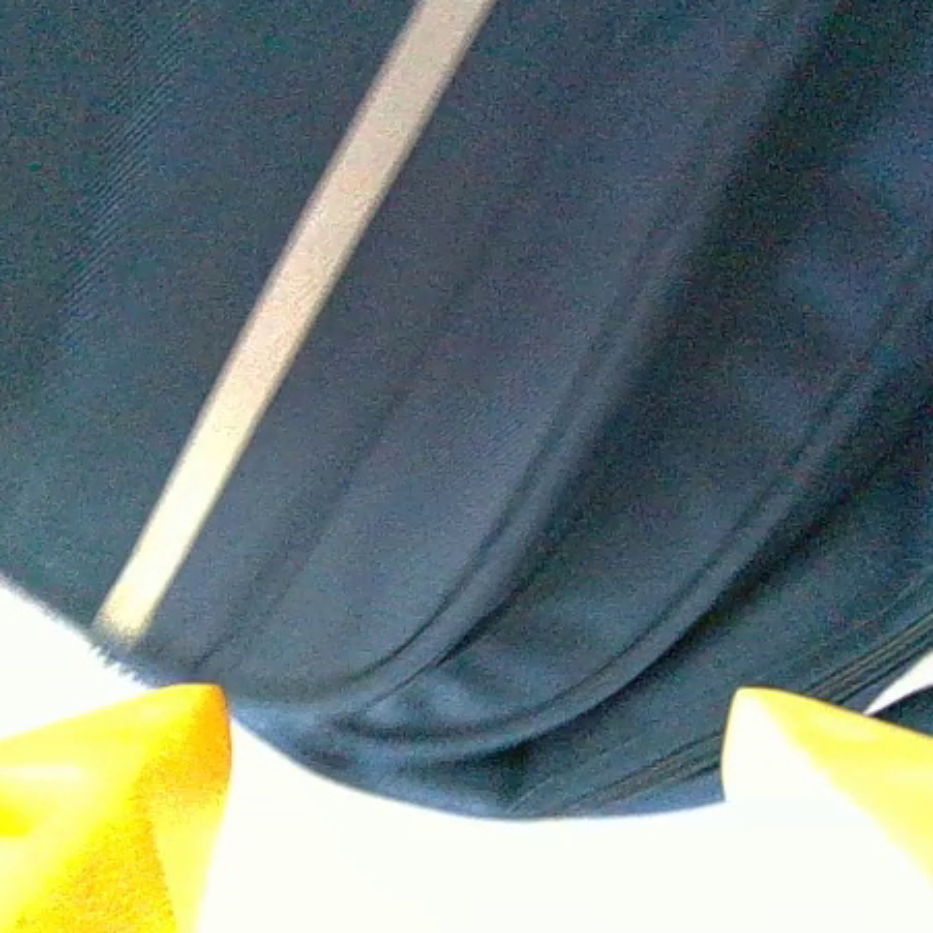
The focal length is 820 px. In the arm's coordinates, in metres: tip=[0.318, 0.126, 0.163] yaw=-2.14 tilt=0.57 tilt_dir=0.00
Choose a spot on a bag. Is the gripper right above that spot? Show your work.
Bag: at (708, 365)
Spot straight below the gripper: (593, 612)
Gap right in the picture ≈ 0.021 m
Gap up in the picture ≈ 0.047 m
Picture right, in the arm's axes = (cos(yaw), sin(yaw)) = (cos(-2.14), sin(-2.14)) = (-0.539, -0.842)
Picture up, in the arm's axes = (-sin(yaw), cos(yaw)) = (0.842, -0.539)
Move = gap right · picture right + gap up · picture up = 0.021 · (-0.539, -0.842) + 0.047 · (0.842, -0.539) = (0.028, -0.043) m
New position = tip + move = (0.318, 0.126) + (0.028, -0.043) = (0.346, 0.083) m
Length of the move = √(0.028² + (-0.043)²) = 0.051 m
Lined up (within 0.02 m)? 0.051 ≥ 0.02, so no
